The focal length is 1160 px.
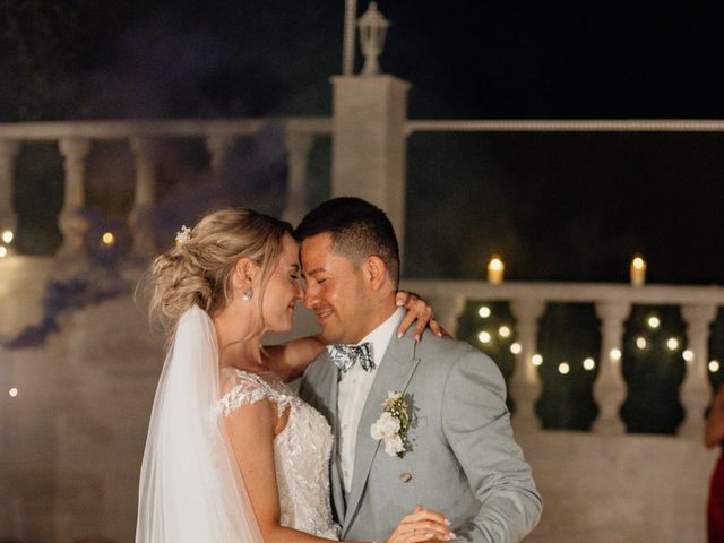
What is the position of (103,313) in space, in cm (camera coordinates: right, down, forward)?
(-121, 20, 542)

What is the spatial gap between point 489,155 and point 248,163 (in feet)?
7.15

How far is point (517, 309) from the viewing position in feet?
16.9

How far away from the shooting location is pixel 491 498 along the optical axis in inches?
102

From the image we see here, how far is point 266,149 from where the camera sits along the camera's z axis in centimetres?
535

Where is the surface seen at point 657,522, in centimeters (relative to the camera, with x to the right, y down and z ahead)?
(128, 109, 503)

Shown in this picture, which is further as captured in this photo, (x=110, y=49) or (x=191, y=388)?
(x=110, y=49)

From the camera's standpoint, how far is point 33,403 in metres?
5.49

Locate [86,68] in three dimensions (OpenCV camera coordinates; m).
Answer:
(-1.49, -1.10, 6.30)

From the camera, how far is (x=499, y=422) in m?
2.71

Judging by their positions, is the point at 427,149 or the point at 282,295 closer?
the point at 282,295

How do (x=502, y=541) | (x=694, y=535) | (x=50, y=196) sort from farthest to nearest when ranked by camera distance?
(x=50, y=196), (x=694, y=535), (x=502, y=541)

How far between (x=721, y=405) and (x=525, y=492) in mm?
2227

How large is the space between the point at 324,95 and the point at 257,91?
458 mm

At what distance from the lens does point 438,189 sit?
23.6 ft

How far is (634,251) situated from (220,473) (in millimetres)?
4738

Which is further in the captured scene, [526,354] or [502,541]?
[526,354]

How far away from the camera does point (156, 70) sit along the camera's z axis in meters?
6.25

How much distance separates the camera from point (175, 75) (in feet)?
20.8

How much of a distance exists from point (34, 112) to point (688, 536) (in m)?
3.97

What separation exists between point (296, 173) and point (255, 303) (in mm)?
2524

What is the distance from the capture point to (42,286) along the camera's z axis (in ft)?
17.9

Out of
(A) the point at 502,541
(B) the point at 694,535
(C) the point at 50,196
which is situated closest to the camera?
(A) the point at 502,541
